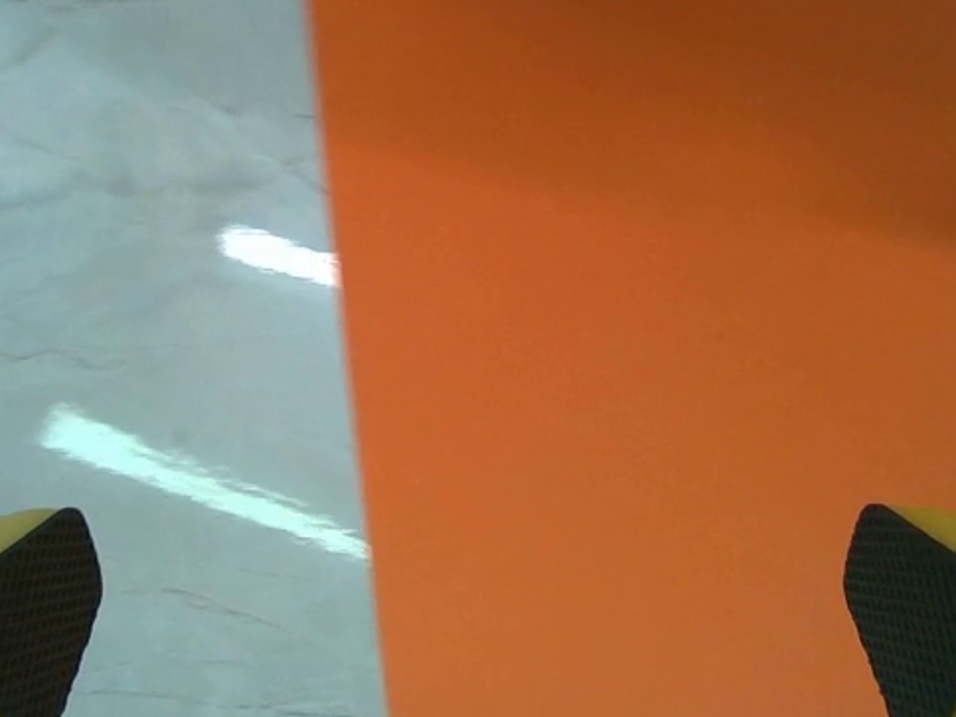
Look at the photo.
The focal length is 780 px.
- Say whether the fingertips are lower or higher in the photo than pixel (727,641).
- higher
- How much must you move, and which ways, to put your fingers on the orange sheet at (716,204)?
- right: 43 millimeters, up: 21 millimeters, forward: 57 millimeters
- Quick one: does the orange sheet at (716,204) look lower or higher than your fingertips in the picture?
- higher
